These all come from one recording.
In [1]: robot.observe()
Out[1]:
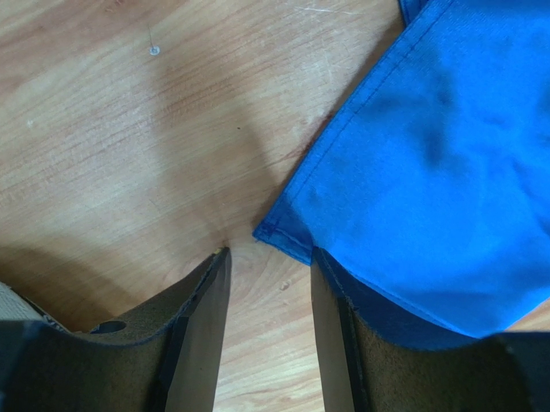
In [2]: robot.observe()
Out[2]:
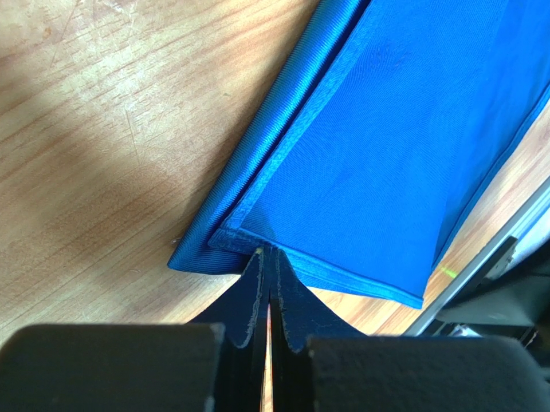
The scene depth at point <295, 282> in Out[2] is 4 inches.
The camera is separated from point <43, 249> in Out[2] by 4 inches.
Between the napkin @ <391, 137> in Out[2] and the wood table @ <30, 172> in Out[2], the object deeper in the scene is the napkin.
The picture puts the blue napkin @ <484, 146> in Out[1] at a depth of 6 inches.
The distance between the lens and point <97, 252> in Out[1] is 6 inches.
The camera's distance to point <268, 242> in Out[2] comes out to 6 inches.
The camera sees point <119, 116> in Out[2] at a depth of 4 inches.
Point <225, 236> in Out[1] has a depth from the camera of 6 inches.
